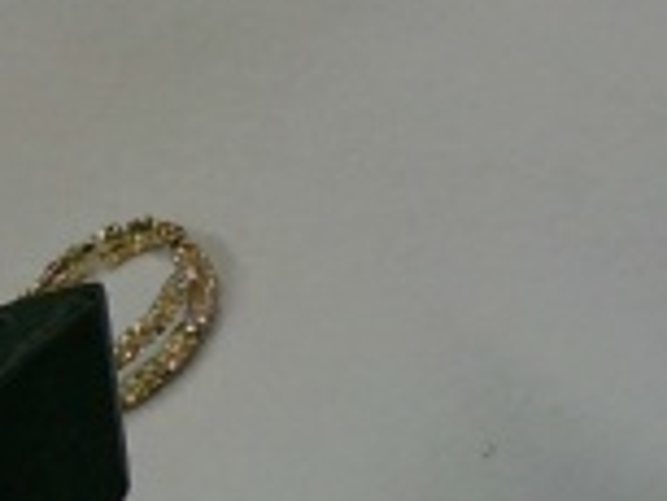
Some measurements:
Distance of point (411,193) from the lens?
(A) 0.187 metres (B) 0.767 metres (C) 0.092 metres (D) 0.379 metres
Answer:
(A) 0.187 metres
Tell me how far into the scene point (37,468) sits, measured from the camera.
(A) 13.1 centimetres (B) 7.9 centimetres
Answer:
(B) 7.9 centimetres
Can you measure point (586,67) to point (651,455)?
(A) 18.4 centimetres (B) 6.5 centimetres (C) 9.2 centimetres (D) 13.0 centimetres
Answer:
(C) 9.2 centimetres
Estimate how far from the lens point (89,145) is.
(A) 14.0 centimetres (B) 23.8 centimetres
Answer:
(B) 23.8 centimetres
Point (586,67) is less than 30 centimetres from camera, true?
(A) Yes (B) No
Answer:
(A) Yes
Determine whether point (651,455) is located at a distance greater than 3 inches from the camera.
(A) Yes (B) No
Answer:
(A) Yes
